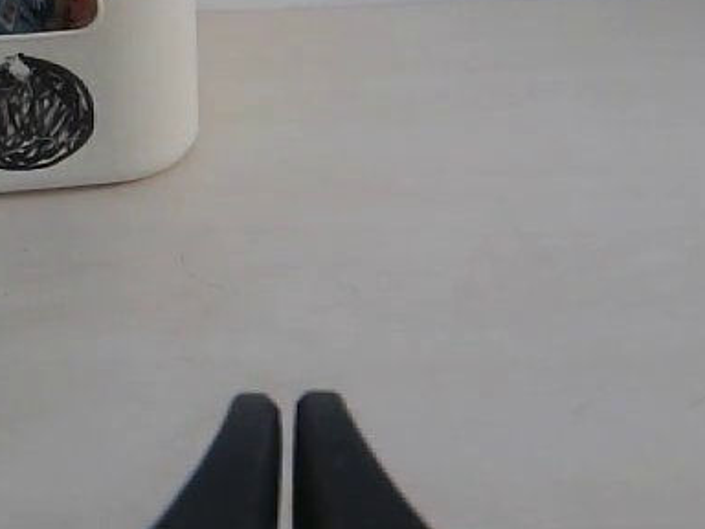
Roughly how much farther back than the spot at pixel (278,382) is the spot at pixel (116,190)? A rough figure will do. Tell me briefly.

Depth difference is 10 cm.

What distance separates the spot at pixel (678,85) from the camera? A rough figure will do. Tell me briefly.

The spot at pixel (678,85) sits about 57 cm away.

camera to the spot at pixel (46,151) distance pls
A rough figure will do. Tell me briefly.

I'd estimate 44 cm.

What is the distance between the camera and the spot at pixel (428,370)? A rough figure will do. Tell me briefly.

It's roughly 37 cm from the lens.

